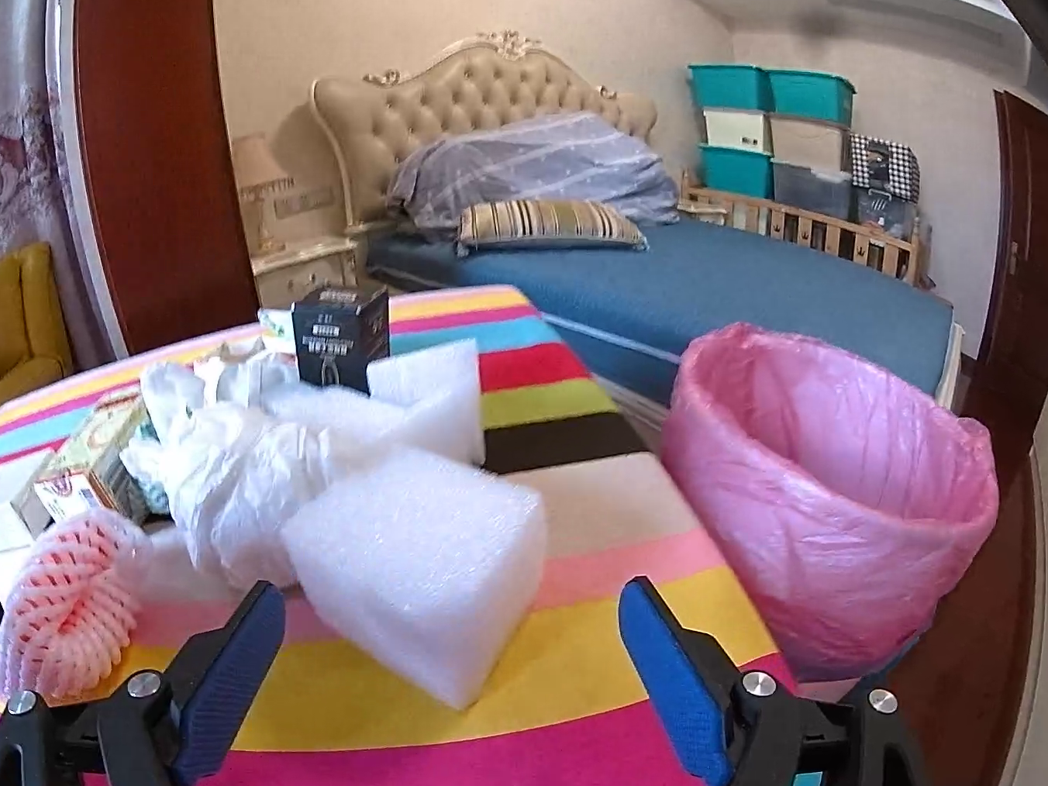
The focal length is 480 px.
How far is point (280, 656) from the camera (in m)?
0.164
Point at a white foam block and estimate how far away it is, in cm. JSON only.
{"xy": [420, 555], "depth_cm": 13.5}
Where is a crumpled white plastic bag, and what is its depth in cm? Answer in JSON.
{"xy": [234, 454], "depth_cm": 16.2}
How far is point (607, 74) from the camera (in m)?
2.050
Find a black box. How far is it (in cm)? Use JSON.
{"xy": [343, 338], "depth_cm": 22.9}
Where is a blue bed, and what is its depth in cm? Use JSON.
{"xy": [684, 299], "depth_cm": 85.1}
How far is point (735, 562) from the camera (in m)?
0.203
